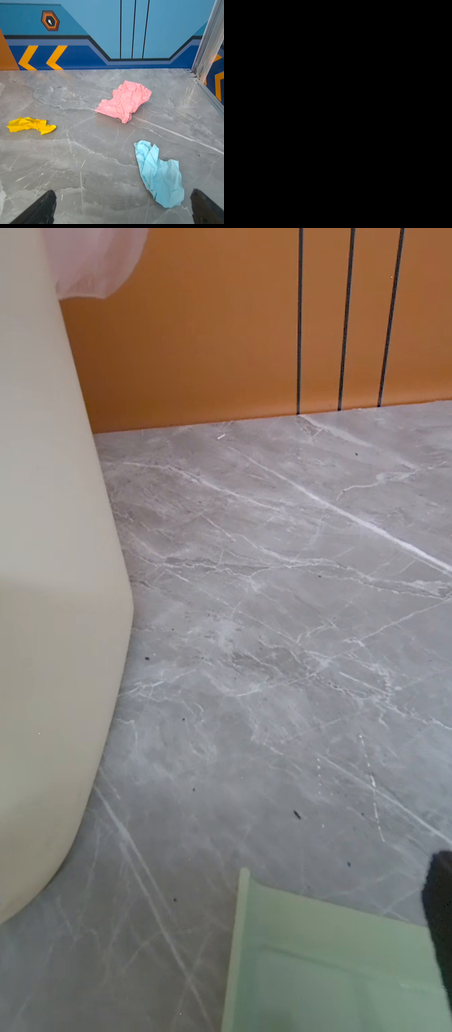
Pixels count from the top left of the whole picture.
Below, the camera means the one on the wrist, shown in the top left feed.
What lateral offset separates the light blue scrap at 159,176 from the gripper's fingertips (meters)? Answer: 0.052 meters to the right
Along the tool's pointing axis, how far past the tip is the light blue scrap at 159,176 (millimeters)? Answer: approximately 74 millimeters
